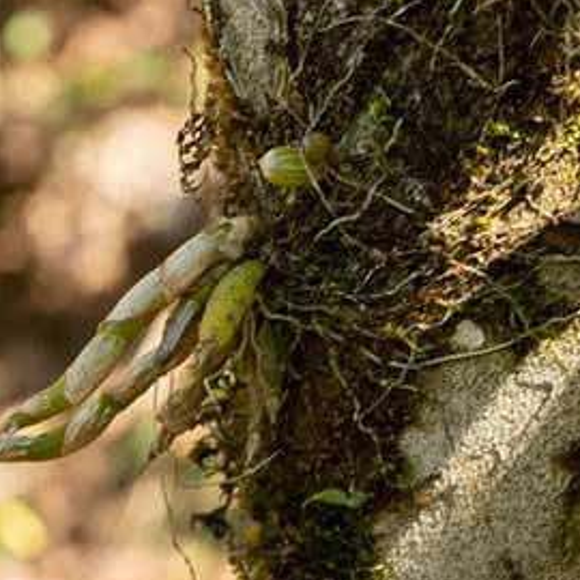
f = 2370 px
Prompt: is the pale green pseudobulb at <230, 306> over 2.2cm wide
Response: No.

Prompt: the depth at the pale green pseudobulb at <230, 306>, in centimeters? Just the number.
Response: 67.8

